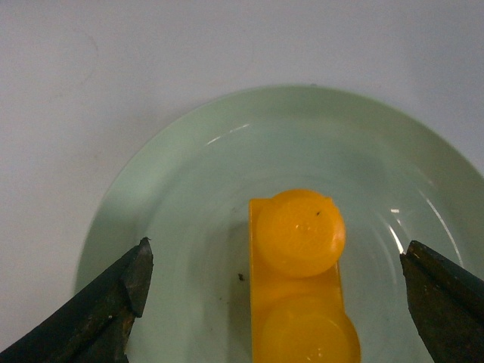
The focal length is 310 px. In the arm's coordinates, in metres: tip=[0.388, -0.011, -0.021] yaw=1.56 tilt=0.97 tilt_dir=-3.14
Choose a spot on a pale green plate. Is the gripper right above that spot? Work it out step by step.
Pale green plate: at (190, 173)
Spot straight below the gripper: (274, 259)
Offset right in the picture ≈ -0.038 m
Offset up in the picture ≈ 0.051 m
Picture right, in the arm's axes = (cos(yaw), sin(yaw)) = (cos(1.56), sin(1.56)) = (0.011, 1.000)
Picture up, in the arm's axes = (-sin(yaw), cos(yaw)) = (-1.000, 0.011)
Move = offset right · picture right + offset up · picture up = -0.038 · (0.011, 1.000) + 0.051 · (-1.000, 0.011) = (-0.051, -0.037) m
Goal = tip + move = (0.388, -0.011) + (-0.051, -0.037) = (0.337, -0.048) m
Length of the move = √((-0.051)² + (-0.037)²) = 0.063 m
Lined up (within 0.02 m)? 0.063 ≥ 0.02, so no
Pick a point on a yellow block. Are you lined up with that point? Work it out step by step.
Yellow block: at (299, 280)
Spot straight below the gripper: (274, 259)
Offset right in the picture ≈ 0.007 m
Offset up in the picture ≈ -0.008 m
Picture right, in the arm's axes = (cos(yaw), sin(yaw)) = (cos(1.56), sin(1.56)) = (0.011, 1.000)
Picture up, in the arm's axes = (-sin(yaw), cos(yaw)) = (-1.000, 0.011)
Move = offset right · picture right + offset up · picture up = 0.007 · (0.011, 1.000) + (-0.008) · (-1.000, 0.011) = (0.008, 0.007) m
Goal = tip + move = (0.388, -0.011) + (0.008, 0.007) = (0.396, -0.004) m
Length of the move = √(0.008² + 0.007²) = 0.011 m
Lined up (within 0.02 m)? 0.011 < 0.02, so yes
